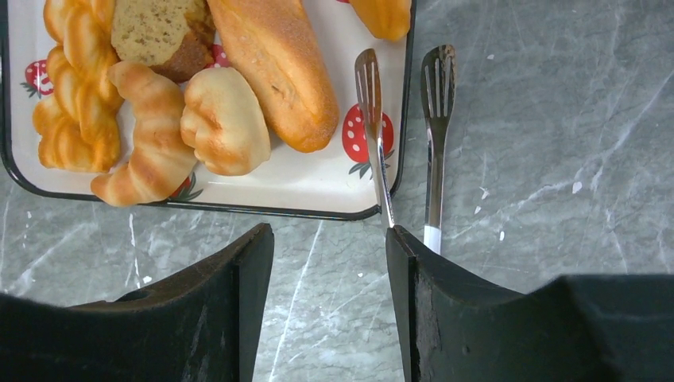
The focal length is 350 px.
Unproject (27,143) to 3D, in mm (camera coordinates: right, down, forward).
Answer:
(-284, -41, 307)

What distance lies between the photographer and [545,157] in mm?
294

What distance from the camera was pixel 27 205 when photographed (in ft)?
1.067

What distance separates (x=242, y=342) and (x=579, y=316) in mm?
97

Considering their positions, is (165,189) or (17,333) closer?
(17,333)

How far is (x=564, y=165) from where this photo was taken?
0.293 metres

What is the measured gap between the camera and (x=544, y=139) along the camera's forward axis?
11.52 inches

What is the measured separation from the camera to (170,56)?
10.87 inches

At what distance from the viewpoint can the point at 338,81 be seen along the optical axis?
0.963 feet

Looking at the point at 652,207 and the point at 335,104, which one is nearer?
the point at 335,104

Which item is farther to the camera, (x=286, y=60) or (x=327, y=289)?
(x=327, y=289)

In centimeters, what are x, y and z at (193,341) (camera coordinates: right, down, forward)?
(-3.2, 3.3, 7.4)

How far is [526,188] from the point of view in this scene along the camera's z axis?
297 millimetres

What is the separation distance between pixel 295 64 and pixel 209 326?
20.3cm

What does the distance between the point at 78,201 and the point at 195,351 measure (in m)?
0.331

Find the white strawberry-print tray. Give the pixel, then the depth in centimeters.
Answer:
[318, 187], 30.3 centimeters

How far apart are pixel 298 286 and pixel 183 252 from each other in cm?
11.2

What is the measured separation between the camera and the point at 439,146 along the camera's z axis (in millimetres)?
277
